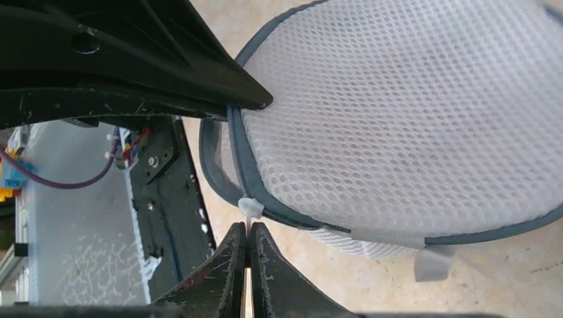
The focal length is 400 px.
How far off is pixel (333, 202) from whoever took this picture in cm? Just the number. 14.9
Say the depth of pixel (513, 167). Measure in cm. Just the number. 15.5
depth of pixel (62, 150) relative to pixel (361, 309), how much more
Measure in cm. Just the number. 44.5
distance camera pixel (169, 32)
Measure in cm. Just the number. 16.2
the depth at pixel (202, 184) in cm? Just the number. 42.2
